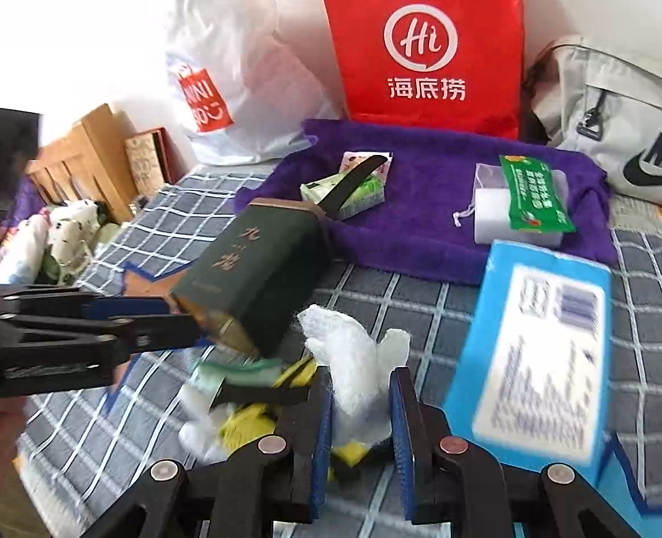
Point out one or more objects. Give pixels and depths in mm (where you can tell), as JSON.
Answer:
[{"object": "white cloth wad", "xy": [356, 362]}, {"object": "blue tissue pack", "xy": [539, 351], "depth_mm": 159}]

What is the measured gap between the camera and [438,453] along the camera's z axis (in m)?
0.07

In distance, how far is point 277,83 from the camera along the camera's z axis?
40.1 centimetres

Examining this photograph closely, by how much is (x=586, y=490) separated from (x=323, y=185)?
35.1 centimetres

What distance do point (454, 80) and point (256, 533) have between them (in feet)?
1.41

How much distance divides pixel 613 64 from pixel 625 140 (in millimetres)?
90

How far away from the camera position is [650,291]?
215mm

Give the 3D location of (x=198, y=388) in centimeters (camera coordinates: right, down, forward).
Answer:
(-9.3, 8.0, 22.0)

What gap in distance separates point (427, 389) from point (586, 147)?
330 mm

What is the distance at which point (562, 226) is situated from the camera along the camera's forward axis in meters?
0.24

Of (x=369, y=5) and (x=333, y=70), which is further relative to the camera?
(x=333, y=70)

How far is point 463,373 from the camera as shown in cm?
16.5

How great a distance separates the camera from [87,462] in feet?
0.72

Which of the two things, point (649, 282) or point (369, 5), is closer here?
point (649, 282)

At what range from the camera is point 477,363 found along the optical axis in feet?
0.54

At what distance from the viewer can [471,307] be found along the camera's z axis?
255 mm

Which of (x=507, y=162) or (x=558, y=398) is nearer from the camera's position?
(x=558, y=398)

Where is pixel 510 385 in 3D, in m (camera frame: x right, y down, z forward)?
(0.089, 0.057, 0.151)
